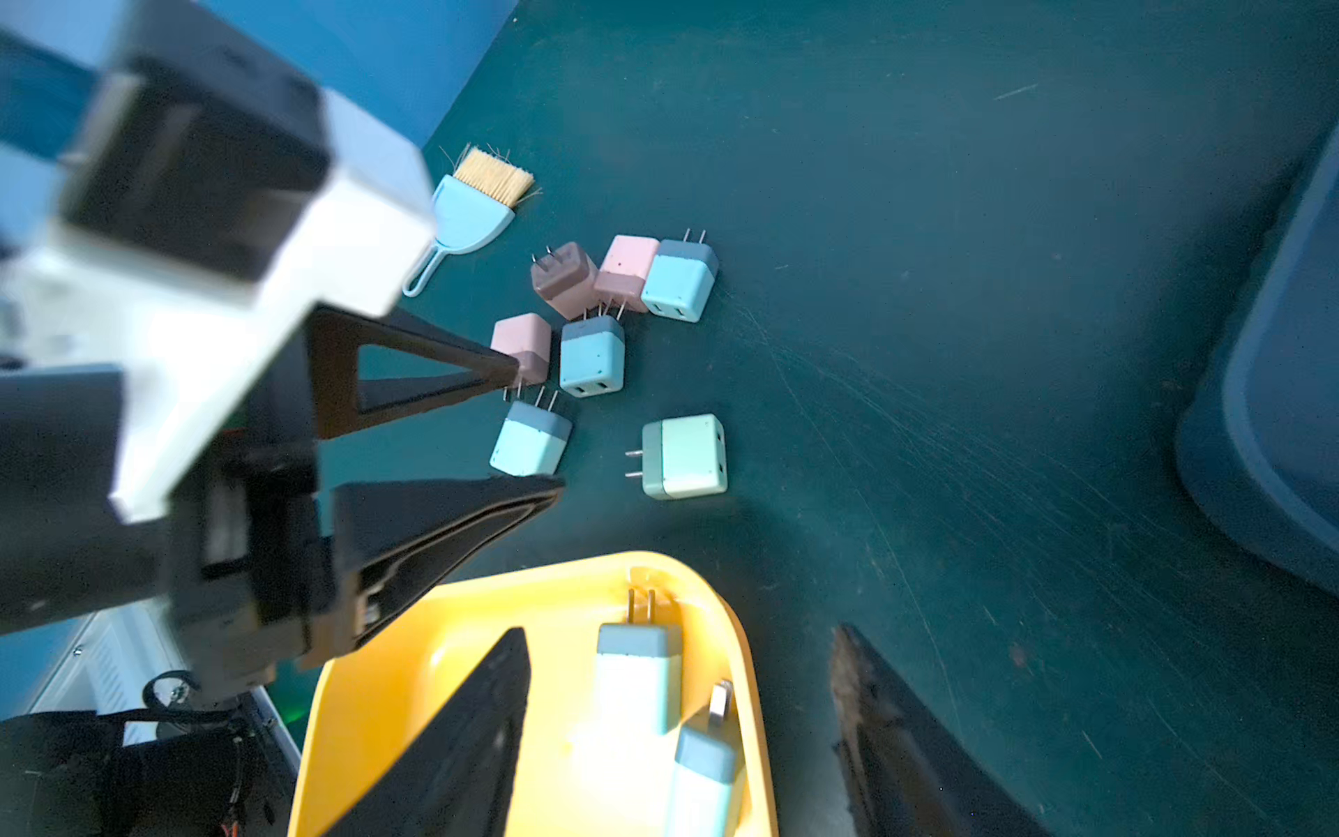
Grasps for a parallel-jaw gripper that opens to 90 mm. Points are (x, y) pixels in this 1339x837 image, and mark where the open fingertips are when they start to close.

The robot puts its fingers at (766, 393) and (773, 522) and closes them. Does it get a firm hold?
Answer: No

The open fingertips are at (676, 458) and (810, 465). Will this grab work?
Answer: No

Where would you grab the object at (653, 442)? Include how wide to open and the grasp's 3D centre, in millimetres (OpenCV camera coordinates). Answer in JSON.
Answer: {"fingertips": [[630, 460], [755, 465]], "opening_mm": 81, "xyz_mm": [13, 37, 290]}

